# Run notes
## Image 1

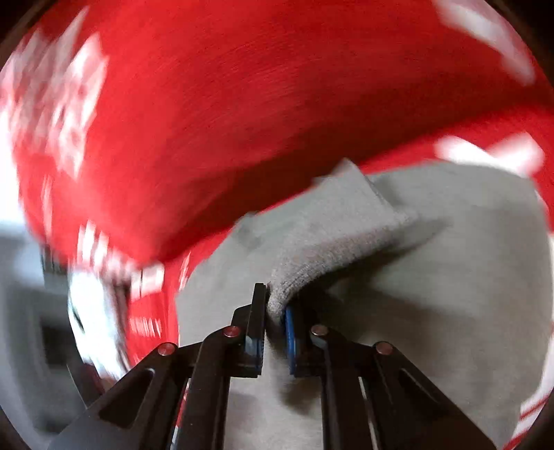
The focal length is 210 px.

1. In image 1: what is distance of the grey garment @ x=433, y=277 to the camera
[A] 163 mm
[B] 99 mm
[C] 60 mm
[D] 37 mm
B
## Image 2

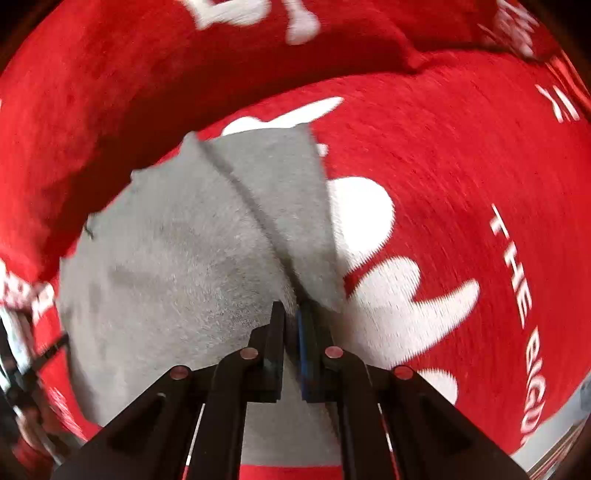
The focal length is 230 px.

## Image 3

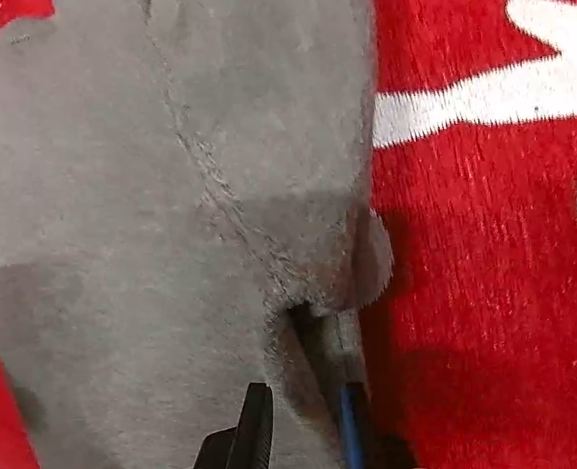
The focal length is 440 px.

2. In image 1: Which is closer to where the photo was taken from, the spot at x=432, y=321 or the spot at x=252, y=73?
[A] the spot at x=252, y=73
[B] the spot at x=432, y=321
B
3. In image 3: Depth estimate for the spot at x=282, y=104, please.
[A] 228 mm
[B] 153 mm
B
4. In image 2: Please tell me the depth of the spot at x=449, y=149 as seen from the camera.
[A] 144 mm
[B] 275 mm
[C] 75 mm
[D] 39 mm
A
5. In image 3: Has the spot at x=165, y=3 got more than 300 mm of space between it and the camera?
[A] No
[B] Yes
A
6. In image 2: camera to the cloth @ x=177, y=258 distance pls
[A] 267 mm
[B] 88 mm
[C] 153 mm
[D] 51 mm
C
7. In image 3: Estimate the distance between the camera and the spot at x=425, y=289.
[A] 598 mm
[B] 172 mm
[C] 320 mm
B
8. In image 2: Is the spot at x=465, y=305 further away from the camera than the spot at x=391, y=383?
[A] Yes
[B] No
A
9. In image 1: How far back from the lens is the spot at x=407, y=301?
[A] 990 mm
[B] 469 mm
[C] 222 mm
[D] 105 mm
D
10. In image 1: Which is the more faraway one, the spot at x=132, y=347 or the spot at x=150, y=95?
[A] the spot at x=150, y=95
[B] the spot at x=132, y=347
B
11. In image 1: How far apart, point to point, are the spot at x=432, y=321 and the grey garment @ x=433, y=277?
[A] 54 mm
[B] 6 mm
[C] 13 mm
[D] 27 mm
D
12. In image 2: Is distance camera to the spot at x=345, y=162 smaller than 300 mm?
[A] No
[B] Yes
B
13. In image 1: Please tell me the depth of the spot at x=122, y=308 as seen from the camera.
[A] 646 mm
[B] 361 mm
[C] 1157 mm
A
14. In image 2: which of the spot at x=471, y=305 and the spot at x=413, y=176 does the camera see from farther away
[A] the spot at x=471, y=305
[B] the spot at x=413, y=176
B
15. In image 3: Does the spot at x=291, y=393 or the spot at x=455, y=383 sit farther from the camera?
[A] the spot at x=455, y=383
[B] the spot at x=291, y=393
A
